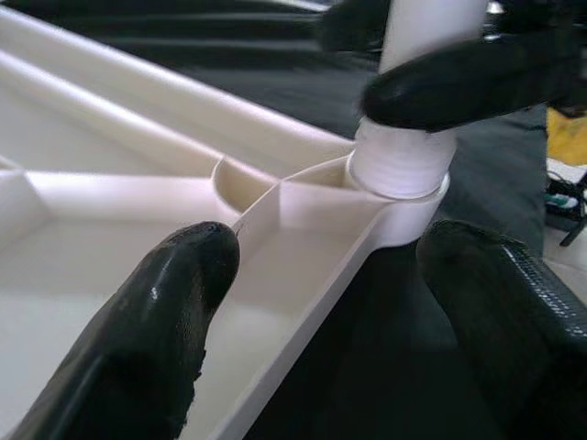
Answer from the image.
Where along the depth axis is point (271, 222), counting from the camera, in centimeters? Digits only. 19.4
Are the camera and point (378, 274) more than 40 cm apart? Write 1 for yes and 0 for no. 0
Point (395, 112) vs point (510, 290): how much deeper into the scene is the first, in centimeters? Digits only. 6.5
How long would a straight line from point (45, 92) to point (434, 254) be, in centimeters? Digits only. 29.2
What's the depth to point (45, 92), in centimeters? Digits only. 26.5
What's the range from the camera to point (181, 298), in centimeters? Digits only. 6.8
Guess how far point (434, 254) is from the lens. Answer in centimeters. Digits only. 9.3
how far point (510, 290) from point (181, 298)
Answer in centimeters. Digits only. 5.9
